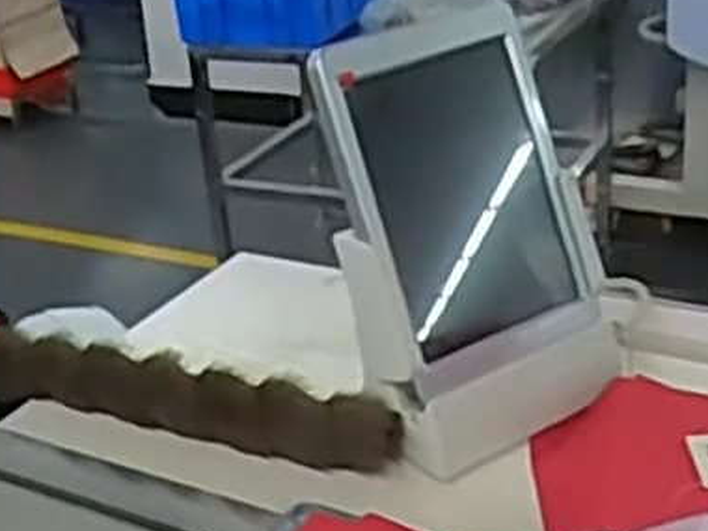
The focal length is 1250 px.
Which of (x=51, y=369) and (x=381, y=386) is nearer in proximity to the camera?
(x=381, y=386)

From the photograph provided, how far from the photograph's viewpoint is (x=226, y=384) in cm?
75.6

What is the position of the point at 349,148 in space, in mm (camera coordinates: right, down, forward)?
(-3, -64, 684)

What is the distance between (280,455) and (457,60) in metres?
0.255

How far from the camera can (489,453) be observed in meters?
0.738

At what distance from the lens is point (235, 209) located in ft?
8.617

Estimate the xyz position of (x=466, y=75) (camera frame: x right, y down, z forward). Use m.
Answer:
(0.066, -0.112, 0.739)

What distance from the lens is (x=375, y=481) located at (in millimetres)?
714

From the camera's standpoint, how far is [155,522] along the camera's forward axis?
0.689m

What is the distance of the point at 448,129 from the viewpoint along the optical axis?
74.2cm

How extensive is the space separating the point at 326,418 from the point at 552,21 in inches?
76.11

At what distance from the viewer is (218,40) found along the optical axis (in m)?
2.539

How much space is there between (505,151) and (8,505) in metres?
0.358

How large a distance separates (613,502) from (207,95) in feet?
7.573

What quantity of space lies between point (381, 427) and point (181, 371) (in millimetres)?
139

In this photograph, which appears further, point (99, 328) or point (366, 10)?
point (366, 10)

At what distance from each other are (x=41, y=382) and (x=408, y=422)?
25.8 cm

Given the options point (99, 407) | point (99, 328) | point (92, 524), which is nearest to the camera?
point (92, 524)

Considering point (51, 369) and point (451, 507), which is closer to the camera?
point (451, 507)

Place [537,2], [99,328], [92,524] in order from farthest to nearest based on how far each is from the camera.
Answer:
[537,2] > [99,328] > [92,524]

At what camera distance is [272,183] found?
2482 millimetres

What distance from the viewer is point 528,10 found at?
246.1 centimetres

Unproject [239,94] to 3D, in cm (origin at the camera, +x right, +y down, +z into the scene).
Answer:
(-27.1, -40.6, 294.2)
